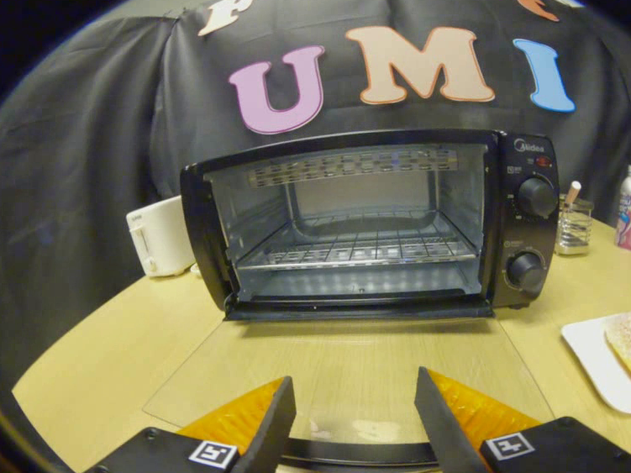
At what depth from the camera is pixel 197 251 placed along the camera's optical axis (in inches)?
10.45

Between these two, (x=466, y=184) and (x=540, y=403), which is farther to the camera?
(x=466, y=184)

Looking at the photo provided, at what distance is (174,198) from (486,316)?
1.848ft

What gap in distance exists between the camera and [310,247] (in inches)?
15.41

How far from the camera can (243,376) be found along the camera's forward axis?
0.21 metres

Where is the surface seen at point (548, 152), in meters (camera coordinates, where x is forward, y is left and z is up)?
(0.158, -0.185, 0.092)

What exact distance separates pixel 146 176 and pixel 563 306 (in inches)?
44.95

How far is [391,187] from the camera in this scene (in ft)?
1.45

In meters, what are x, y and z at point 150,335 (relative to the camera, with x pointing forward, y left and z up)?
(0.299, 0.229, -0.138)

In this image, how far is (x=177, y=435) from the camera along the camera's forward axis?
0.201 ft

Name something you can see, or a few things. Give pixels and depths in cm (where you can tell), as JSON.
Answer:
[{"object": "white square plate", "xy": [607, 364]}, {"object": "black toaster oven", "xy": [372, 225], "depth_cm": 44.6}, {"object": "small glass holder", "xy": [574, 225]}, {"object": "white toaster", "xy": [160, 236], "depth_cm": 47.9}, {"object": "lowered glass door", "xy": [351, 372]}, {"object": "spray bottle", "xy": [630, 209]}]

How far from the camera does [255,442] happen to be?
0.07 m

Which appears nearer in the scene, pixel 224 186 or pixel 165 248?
pixel 224 186

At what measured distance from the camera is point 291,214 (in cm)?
44.9

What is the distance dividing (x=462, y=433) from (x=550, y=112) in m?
0.87

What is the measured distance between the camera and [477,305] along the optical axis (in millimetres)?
222

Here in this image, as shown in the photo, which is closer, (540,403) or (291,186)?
(540,403)

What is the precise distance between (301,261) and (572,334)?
0.31m
